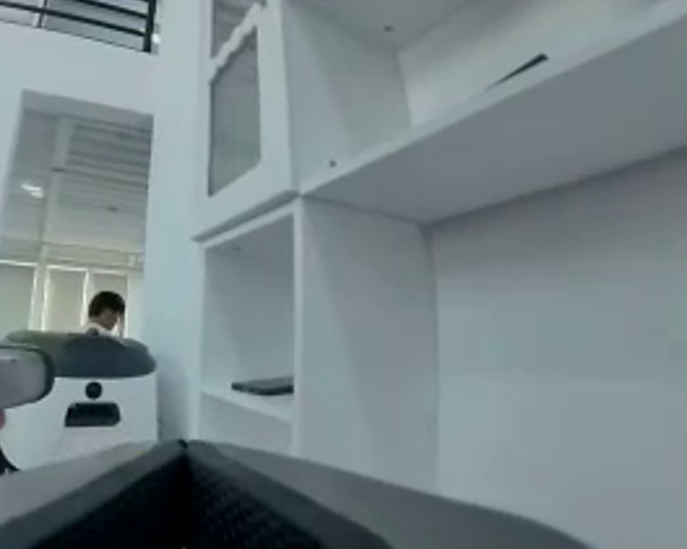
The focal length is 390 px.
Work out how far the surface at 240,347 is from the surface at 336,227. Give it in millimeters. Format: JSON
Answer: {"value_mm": 298}
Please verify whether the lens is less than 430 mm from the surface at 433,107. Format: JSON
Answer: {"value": false}
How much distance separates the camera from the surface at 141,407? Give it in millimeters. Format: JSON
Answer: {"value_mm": 1017}
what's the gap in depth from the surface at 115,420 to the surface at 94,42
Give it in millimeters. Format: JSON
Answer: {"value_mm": 683}
